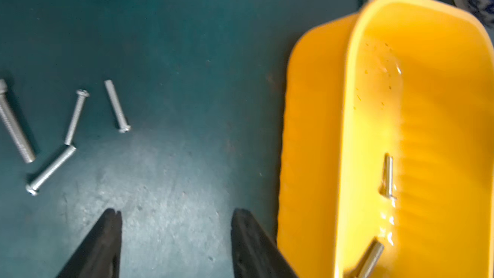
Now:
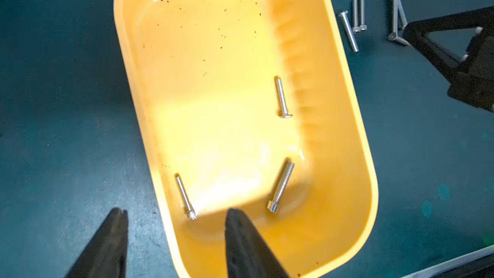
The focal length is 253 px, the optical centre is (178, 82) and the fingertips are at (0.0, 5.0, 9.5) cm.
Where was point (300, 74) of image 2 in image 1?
[415, 161]
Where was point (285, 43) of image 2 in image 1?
[406, 126]
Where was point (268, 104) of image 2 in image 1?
[373, 178]
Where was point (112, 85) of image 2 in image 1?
[252, 110]
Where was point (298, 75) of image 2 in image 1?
[412, 162]
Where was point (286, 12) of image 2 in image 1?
[417, 96]
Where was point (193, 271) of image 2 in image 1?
out of view
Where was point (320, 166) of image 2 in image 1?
[409, 258]
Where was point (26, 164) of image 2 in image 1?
[147, 169]
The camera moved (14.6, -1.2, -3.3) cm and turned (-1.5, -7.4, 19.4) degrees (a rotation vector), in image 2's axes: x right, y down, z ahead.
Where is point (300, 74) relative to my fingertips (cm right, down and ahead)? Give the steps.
Same point in image 1: (415, 161)
Lens distortion: small
Without the rotation = (415, 161) rotated by (1.5, 7.4, -19.4) degrees = (498, 64)
Parallax in x = 498 − 300 = 198 px
Pixels from centre = 498 − 178 = 320 px
Depth = (focal length × move right − pixels from centre × move ahead) / parallax = (253 × 14.6 − 320 × (-3.3)) / 198 = (3693.8 − (-1056)) / 198 = 4749.8 / 198 = 24.0 cm
Right of the camera = (x − centre x) × depth / focal length = (300 − 178) × 24.0 / 253 = 11.6 cm
Down from the camera = (y − centre y) × depth / focal length = (74 − 82) × 24.0 / 253 = -0.8 cm
Offset = (right, down, depth) − fingertips = (11.6, -0.8, 24.0) − (0.0, 5.0, 9.5) = (11.6, -5.8, 14.5) cm
Is that point where the fingertips would close? no
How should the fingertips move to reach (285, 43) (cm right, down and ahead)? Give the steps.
Same point in image 1: (406, 126)
Lens distortion: small
Without the rotation = (406, 126) rotated by (1.5, 7.4, -19.4) degrees = (474, 30)
Parallax in x = 474 − 285 = 189 px
Pixels from centre = 474 − 178 = 296 px
Depth = (focal length × move right − pixels from centre × move ahead) / parallax = (253 × 14.6 − 296 × (-3.3)) / 189 = (3693.8 − (-976.8)) / 189 = 4670.6 / 189 = 24.7 cm
Right of the camera ≈ 10.5 cm
Down from the camera ≈ -3.6 cm
Offset = (right, down, depth) − fingertips = (10.5, -3.6, 24.7) − (0.0, 5.0, 9.5) = (10.5, -8.6, 15.2) cm
Is that point where the fingertips would close? no
